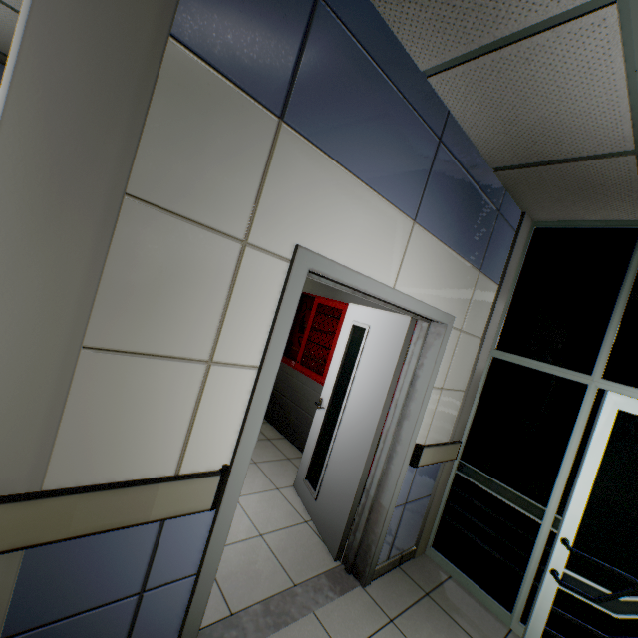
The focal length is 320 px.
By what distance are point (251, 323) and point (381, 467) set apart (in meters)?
1.77

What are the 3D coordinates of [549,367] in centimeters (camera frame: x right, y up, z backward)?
(190, -40, -263)

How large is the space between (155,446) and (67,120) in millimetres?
1083

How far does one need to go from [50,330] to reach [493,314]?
3053 mm

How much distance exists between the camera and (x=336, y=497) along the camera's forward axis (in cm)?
277

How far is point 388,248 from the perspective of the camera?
71.7 inches

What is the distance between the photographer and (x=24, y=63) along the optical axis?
30.8 inches

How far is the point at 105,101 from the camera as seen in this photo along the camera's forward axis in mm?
893

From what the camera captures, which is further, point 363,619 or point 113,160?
point 363,619

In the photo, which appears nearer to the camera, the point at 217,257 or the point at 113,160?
the point at 113,160

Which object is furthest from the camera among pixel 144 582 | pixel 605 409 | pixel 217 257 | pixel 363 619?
pixel 363 619

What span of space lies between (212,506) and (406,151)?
6.56 feet

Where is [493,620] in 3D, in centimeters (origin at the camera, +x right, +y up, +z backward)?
(137, -237, -251)

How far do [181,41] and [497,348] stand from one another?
10.2 feet

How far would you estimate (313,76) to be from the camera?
1.30 metres

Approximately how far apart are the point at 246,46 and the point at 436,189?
1.32 m

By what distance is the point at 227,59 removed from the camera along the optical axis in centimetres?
109

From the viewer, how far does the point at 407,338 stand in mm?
2541

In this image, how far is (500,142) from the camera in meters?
2.03

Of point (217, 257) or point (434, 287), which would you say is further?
point (434, 287)

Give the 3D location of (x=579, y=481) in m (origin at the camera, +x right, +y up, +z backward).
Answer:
(1.69, -1.06, -2.07)

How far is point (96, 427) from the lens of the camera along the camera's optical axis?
3.54 ft

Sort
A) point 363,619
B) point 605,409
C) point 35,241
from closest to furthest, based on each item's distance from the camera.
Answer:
point 35,241, point 605,409, point 363,619
